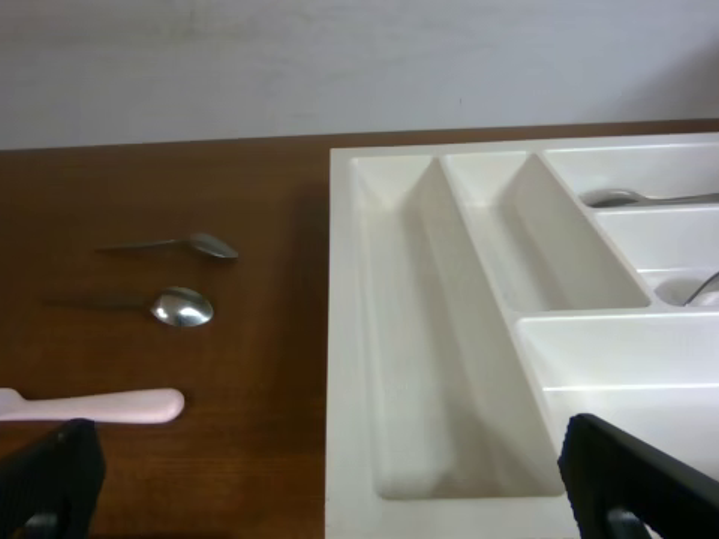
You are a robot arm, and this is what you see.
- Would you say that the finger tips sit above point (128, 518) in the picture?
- Yes.
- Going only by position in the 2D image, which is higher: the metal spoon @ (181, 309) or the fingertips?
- The metal spoon @ (181, 309) is higher in the 2D image.
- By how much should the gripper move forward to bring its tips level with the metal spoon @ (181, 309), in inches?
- Around 8.3 in forward.
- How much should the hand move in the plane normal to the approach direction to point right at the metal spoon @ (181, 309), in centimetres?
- Move the gripper 10.3 cm to the left and 9.5 cm down.
